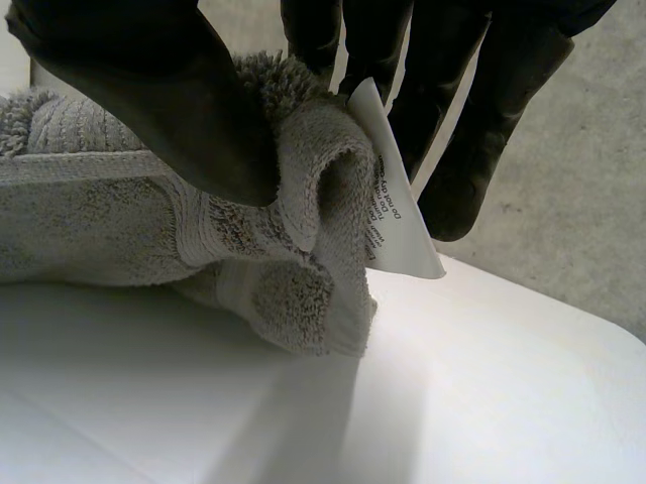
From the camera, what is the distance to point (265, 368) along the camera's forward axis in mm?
233

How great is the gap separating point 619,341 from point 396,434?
0.396 m

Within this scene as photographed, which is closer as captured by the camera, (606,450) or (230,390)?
(230,390)

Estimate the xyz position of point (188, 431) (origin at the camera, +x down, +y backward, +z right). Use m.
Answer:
(0.090, -0.184, -0.061)

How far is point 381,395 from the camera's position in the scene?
247mm

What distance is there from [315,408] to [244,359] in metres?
0.050

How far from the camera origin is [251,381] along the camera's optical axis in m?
0.222

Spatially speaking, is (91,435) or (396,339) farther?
(396,339)

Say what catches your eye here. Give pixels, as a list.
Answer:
- white label (399, 217)

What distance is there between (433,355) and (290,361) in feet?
0.401

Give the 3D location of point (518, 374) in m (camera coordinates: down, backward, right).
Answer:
(0.111, -0.322, 0.162)

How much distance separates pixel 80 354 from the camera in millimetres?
200

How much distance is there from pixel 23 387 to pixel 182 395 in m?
0.068

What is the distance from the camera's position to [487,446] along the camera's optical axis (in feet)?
0.785

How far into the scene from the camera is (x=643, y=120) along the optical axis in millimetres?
477

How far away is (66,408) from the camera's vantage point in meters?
0.174

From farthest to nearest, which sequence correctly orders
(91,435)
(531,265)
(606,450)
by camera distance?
(531,265), (606,450), (91,435)

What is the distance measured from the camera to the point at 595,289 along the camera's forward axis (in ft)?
1.865
